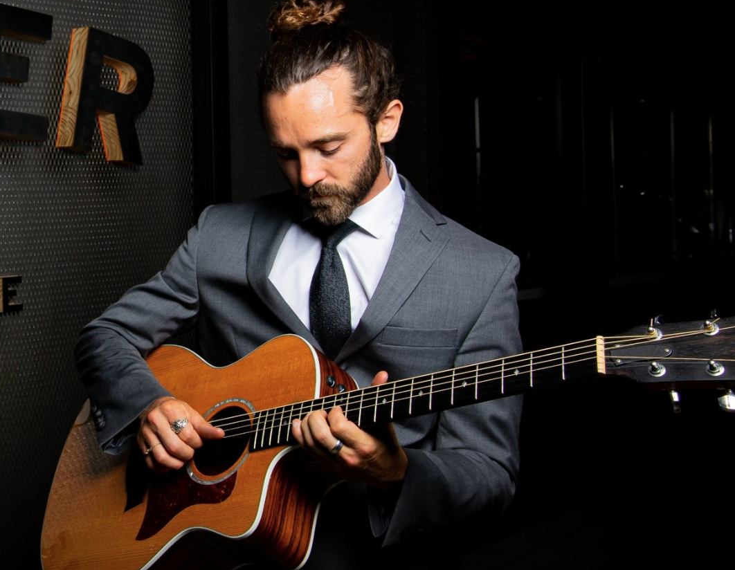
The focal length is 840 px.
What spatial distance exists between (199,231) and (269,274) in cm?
24

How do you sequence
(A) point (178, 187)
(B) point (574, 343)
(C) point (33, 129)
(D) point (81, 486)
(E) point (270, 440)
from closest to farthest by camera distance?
(B) point (574, 343), (E) point (270, 440), (D) point (81, 486), (C) point (33, 129), (A) point (178, 187)

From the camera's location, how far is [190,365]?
5.64 ft

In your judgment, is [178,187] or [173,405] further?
[178,187]

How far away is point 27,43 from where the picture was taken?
2.33 m

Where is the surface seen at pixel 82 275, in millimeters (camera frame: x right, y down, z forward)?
(-860, -28, 2505)

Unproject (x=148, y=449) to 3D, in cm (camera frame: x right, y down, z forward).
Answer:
(-40, 30, 152)

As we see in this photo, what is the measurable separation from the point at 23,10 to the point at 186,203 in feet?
2.55

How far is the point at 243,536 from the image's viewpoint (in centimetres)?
133

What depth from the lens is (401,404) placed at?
127 centimetres

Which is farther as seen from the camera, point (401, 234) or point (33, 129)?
point (33, 129)

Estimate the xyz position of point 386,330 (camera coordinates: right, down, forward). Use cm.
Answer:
(3, 8, 153)

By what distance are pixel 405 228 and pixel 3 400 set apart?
1399 millimetres

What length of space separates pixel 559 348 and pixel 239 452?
610 millimetres

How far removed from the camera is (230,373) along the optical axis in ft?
5.26

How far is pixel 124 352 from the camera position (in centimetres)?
171

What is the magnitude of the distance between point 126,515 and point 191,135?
1527 mm

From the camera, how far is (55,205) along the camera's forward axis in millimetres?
2440

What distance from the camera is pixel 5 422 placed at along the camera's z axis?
2363mm

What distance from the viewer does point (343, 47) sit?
1621mm

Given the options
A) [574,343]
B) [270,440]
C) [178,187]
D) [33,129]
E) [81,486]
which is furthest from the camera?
[178,187]

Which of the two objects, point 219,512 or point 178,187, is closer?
point 219,512

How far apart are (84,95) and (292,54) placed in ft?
3.54
